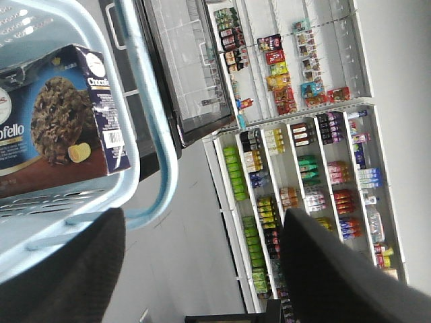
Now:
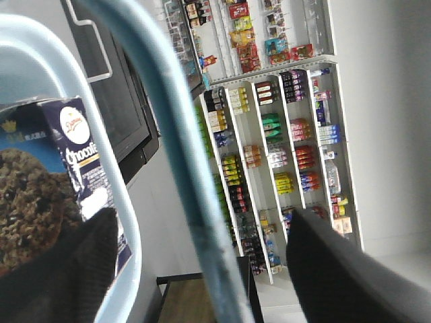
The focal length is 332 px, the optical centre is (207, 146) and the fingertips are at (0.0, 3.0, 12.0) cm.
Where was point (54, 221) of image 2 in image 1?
[78, 125]
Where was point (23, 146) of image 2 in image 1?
[63, 74]
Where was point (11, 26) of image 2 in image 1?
[63, 2]
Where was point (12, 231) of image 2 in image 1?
[52, 133]
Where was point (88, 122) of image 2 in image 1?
[105, 67]
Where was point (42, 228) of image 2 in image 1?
[70, 130]
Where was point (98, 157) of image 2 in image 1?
[109, 89]
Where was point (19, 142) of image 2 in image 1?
[61, 72]
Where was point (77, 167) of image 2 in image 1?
[94, 88]
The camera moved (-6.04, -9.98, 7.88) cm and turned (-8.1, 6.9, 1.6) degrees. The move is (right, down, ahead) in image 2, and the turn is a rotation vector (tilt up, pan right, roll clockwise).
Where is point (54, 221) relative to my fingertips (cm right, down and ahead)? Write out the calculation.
Match in image 1: (78, 125)
Lens distortion: small
Corrected for the turn = (78, 125) rotated by (8.1, -6.9, -1.6) degrees = (25, 79)
Disparity in y = 79 − 221 = -142 px
Pixels from centre = 79 − 146 = -67 px
Depth = (focal length × move down − pixels from centre × move ahead) / disparity = (332 × (-9.98) − (-67) × 7.88) / (-142) = (-3313.36 − (-527.96)) / (-142) = -2785.4 / (-142) = 19.6 cm
Right of the camera = (x − centre x) × depth / focal length = (54 − 207) × 19.6 / 332 = -9.0 cm
Down from the camera = (y − centre y) × depth / focal length = (221 − 146) × 19.6 / 332 = 4.4 cm
From the fingertips = (right, down, depth) − fingertips = (-9.0, 4.4, 19.6) − (0.0, 3.0, 12.0) = (-9.0, 1.4, 7.6) cm
Would the fingertips close on that exact spot? no
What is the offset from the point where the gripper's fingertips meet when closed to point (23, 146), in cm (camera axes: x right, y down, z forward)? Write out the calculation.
Match in image 1: (63, 74)
Lens distortion: small
Corrected for the turn = (63, 74) rotated by (8.1, -6.9, -1.6) degrees = (2, 22)
Disparity in y = 22 − 146 = -124 px
Pixels from centre = 22 − 146 = -124 px
Depth = (focal length × move down − pixels from centre × move ahead) / disparity = (332 × (-9.98) − (-124) × 7.88) / (-124) = (-3313.36 − (-977.12)) / (-124) = -2336.24 / (-124) = 18.8 cm
Right of the camera = (x − centre x) × depth / focal length = (23 − 207) × 18.8 / 332 = -10.4 cm
Down from the camera = (y − centre y) × depth / focal length = (146 − 146) × 18.8 / 332 = 0.0 cm
From the fingertips = (right, down, depth) − fingertips = (-10.4, 0.0, 18.8) − (0.0, 3.0, 12.0) = (-10.4, -3.0, 6.8) cm
Would the fingertips close on that exact spot? no
